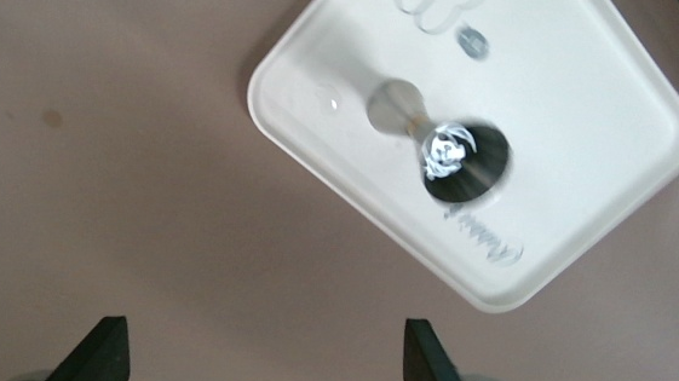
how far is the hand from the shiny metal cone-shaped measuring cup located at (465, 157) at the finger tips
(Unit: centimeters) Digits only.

13.5

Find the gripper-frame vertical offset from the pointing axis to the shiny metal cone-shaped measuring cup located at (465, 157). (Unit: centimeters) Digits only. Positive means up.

6.2

